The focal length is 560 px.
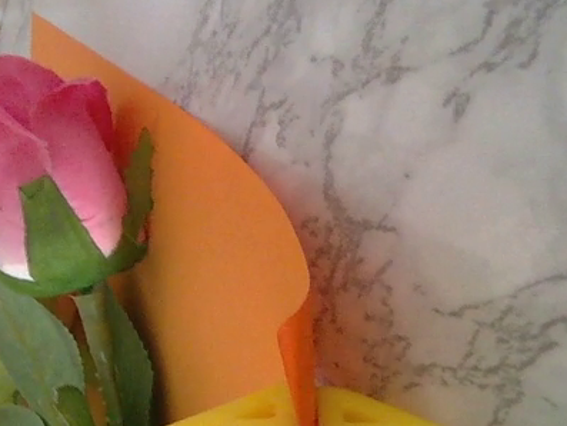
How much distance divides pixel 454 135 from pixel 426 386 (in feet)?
0.12

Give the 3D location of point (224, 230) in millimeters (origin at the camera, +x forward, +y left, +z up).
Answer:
(122, 12, -4)

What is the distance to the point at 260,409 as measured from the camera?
0.08 metres

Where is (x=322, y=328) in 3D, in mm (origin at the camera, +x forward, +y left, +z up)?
(103, -7, -21)

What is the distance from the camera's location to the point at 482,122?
0.07 m

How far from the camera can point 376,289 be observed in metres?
0.09

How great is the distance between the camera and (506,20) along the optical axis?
0.07 meters

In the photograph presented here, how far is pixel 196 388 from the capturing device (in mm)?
139

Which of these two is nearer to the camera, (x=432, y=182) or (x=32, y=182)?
(x=432, y=182)

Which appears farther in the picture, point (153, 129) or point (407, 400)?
point (153, 129)

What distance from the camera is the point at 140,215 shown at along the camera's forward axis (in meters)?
0.15

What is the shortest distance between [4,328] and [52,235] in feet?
0.18

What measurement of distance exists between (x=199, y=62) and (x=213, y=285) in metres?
0.05

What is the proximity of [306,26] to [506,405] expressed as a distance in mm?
69

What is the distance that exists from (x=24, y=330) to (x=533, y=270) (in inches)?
5.84

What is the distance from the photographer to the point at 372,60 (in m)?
0.09

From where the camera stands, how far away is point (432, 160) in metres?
0.08

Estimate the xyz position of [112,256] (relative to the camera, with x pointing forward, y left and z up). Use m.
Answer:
(0.143, 0.043, -0.011)

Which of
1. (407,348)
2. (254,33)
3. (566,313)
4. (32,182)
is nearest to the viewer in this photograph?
(566,313)

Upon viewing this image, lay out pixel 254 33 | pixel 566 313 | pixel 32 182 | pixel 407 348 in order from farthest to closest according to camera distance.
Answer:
pixel 32 182
pixel 254 33
pixel 407 348
pixel 566 313

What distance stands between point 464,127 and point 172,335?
99 mm

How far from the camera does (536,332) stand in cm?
7.0

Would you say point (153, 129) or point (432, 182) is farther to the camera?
point (153, 129)
